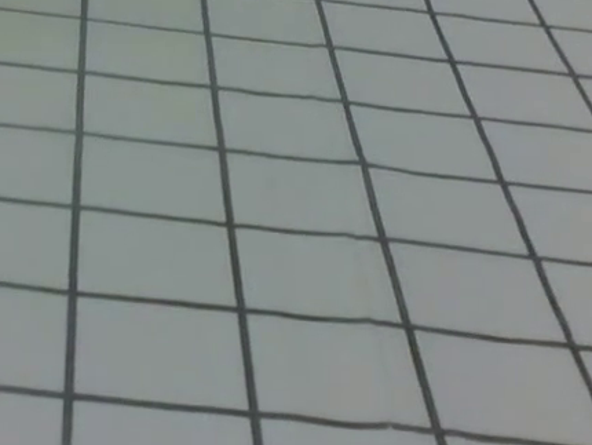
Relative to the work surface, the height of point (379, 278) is 0 centimeters.
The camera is 23 centimeters above the work surface.
